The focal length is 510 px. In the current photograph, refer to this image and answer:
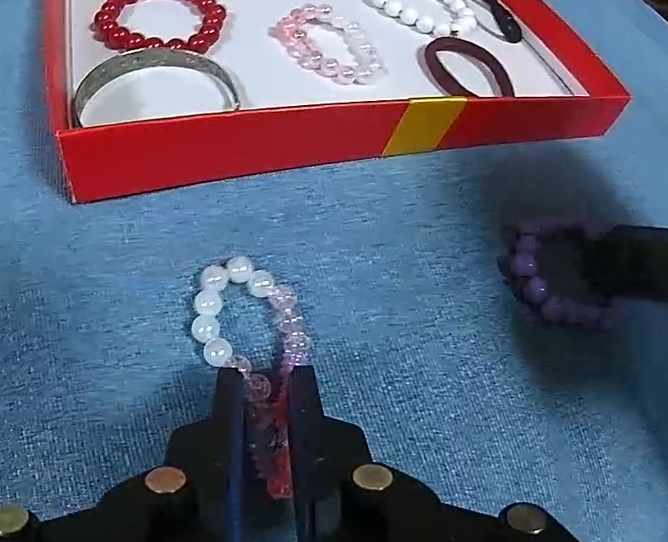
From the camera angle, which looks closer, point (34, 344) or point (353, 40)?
point (34, 344)

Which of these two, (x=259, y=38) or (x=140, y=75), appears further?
(x=259, y=38)

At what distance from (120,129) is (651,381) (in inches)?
8.21

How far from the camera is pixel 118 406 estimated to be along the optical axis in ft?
0.40

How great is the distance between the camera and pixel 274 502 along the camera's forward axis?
0.12 metres

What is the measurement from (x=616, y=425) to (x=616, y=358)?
1.05 inches

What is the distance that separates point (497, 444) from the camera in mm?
142

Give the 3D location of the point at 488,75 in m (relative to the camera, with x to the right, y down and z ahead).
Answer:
(0.082, -0.098, 0.237)

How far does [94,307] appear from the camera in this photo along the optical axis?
0.432ft

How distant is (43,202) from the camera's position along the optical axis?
0.14m

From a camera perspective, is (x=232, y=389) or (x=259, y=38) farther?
(x=259, y=38)

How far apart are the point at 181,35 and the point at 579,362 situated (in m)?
0.21

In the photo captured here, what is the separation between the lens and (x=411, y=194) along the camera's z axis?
0.18 meters

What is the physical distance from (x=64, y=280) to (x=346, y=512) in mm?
106

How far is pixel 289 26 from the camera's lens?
0.21 m

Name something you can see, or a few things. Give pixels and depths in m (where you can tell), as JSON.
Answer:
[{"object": "red bead bracelet", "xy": [159, 16]}, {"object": "white-and-pink bead bracelet", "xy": [237, 301]}, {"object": "red box", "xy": [340, 136], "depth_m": 0.167}, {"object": "silver bangle", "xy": [155, 83]}, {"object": "pink bracelet", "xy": [329, 45]}]

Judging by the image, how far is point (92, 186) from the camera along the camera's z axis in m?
0.14

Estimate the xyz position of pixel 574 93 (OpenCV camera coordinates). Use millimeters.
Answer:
(142, -99, 254)
